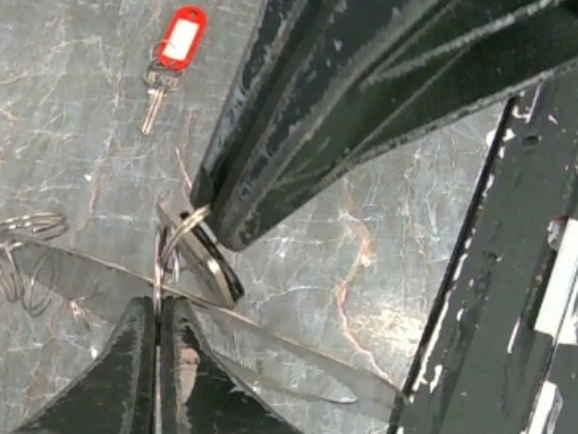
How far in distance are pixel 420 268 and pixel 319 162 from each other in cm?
29.1

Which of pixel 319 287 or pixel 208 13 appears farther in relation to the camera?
pixel 208 13

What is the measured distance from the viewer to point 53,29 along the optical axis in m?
0.434

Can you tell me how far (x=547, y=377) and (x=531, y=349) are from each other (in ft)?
0.053

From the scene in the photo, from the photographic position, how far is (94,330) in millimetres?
372

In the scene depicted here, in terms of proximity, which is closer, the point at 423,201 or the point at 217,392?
the point at 217,392

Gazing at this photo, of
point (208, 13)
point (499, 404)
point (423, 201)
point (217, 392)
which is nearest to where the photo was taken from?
point (217, 392)

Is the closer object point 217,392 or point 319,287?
point 217,392

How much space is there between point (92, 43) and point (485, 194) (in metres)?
0.259

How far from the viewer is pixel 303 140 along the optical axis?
0.357 ft

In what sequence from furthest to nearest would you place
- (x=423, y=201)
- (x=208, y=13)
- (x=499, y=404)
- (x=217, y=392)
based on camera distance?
(x=208, y=13) > (x=423, y=201) > (x=499, y=404) > (x=217, y=392)

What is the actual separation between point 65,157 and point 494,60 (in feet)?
1.057

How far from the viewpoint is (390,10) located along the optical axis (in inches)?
3.71

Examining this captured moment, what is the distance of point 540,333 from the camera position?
0.396 metres

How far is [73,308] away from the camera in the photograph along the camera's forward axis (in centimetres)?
37.5

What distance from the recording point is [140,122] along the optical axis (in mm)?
417

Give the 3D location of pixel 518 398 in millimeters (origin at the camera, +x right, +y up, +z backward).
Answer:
(118, -95, -384)

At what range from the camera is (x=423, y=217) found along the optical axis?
1.357ft

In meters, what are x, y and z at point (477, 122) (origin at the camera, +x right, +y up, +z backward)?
(0.110, 0.057, -0.437)

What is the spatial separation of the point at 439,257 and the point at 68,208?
0.216 m

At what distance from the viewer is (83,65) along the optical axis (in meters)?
0.427

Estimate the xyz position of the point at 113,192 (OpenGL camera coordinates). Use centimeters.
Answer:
(-10.6, 1.5, -40.0)
